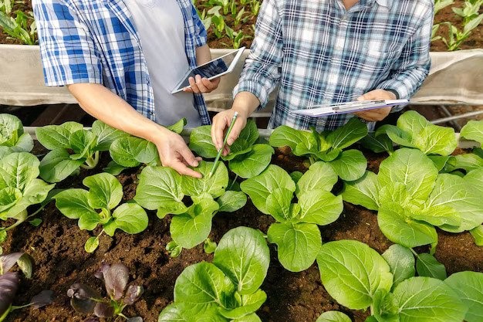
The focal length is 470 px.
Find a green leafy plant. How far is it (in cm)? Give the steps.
Pixel: (173, 202)
Endpoints: (136, 194), (242, 206)
Size in the image = √((242 - 136)² + (206 - 194)²) = 107 px
Real size ≈ 23.0 cm
Distance from the camera = focal length · real size / size in the image = 470 · 23.0 / 107 = 101.0 cm
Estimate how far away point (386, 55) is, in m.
1.25
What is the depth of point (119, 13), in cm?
112.7
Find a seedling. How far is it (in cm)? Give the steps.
Pixel: (296, 214)
Endpoints: (282, 169), (304, 269)
Size in the image = √((304 - 282)² + (269 - 169)²) = 102 px
Real size ≈ 21.0 cm
Distance from the camera = focal length · real size / size in the image = 470 · 21.0 / 102 = 96.8 cm
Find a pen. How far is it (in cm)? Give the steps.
Pixel: (223, 146)
Endpoints: (209, 177), (237, 112)
Size in the image = √((237 - 209)² + (177 - 112)²) = 71 px
Real size ≈ 15.5 cm
Distance from the camera = focal length · real size / size in the image = 470 · 15.5 / 71 = 102.6 cm
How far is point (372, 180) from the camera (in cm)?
107.2
